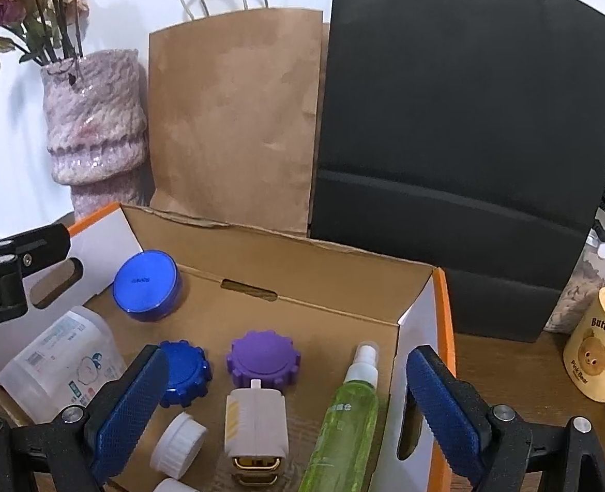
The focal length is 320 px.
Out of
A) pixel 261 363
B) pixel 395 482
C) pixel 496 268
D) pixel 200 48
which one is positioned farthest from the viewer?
pixel 200 48

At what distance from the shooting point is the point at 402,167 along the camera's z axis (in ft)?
0.727

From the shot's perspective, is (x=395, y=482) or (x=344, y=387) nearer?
(x=395, y=482)

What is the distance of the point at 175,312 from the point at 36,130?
1.604 feet

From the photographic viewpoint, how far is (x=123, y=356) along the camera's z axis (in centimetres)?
21.4

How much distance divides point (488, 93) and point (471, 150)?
4.6 cm

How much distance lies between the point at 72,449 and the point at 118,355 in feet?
0.509

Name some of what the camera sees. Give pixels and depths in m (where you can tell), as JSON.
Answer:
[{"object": "clear tub", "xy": [61, 367]}, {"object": "blue cap", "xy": [182, 372], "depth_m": 0.191}, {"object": "open cardboard box", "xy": [324, 253], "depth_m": 0.255}, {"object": "green spray bottle", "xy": [340, 439], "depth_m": 0.155}, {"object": "white charger plug", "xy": [256, 424], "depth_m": 0.143}, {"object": "purple cap", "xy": [263, 359], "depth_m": 0.209}]

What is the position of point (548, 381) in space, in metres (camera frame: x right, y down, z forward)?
(0.229, 0.121, 0.208)

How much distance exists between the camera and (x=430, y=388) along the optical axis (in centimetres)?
8.6

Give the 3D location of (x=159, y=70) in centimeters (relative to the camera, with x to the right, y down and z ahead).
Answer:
(-15.5, -19.6, 28.6)

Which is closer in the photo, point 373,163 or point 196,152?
point 373,163

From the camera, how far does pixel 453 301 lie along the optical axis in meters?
0.257

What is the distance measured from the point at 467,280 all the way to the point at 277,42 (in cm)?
26.3

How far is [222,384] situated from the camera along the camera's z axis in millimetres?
207

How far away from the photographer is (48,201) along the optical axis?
48.2 cm

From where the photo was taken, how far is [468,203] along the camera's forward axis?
22.0 cm

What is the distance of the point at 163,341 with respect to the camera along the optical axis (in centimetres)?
23.5
